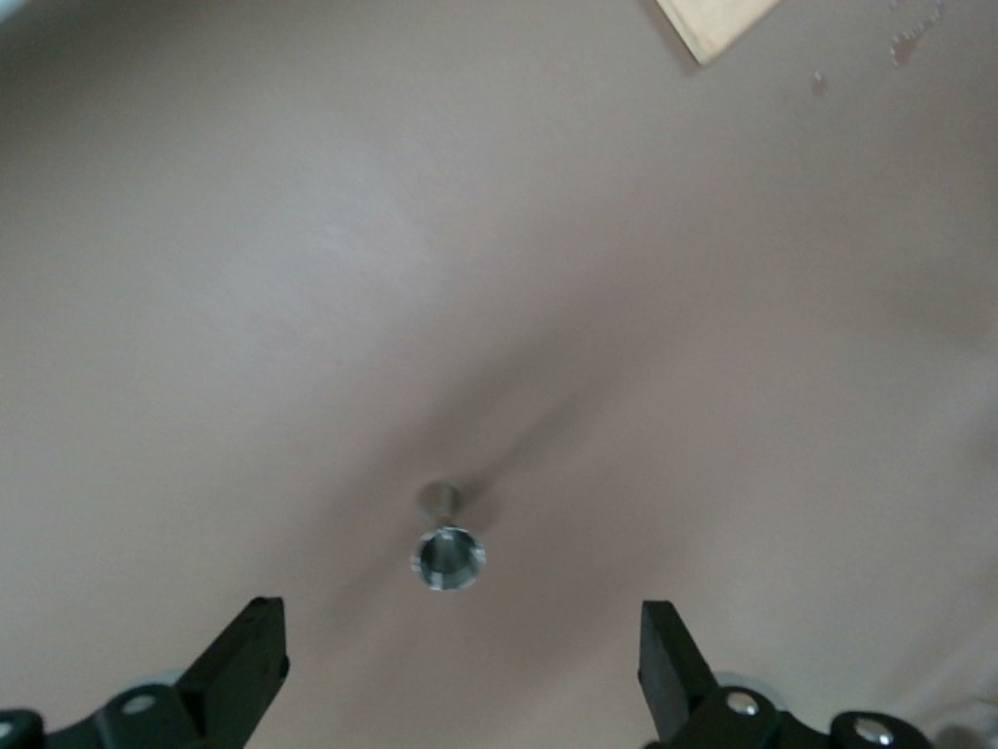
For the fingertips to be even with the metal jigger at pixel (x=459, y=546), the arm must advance 264 mm.
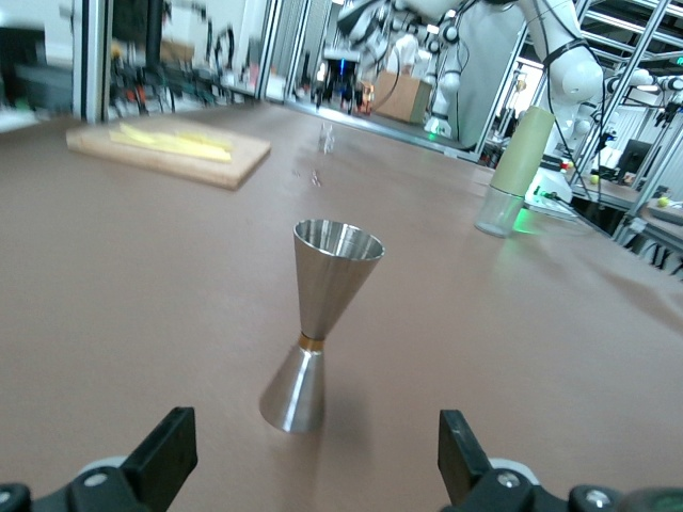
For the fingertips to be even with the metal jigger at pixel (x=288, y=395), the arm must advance 74 mm.
